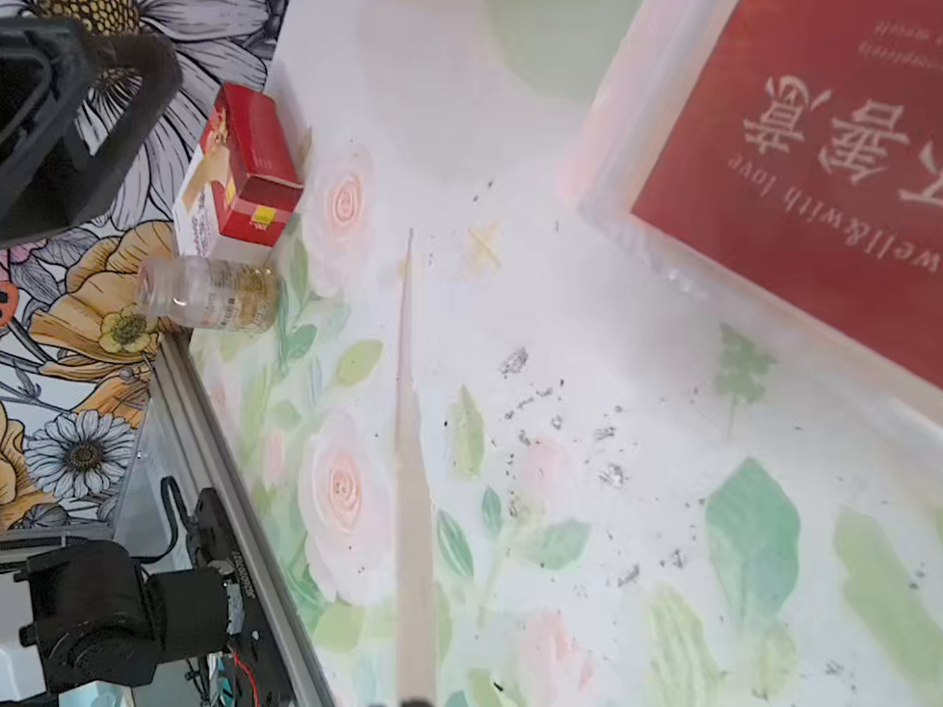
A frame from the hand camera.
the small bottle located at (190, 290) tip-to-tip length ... 10 cm
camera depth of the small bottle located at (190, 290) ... 46 cm
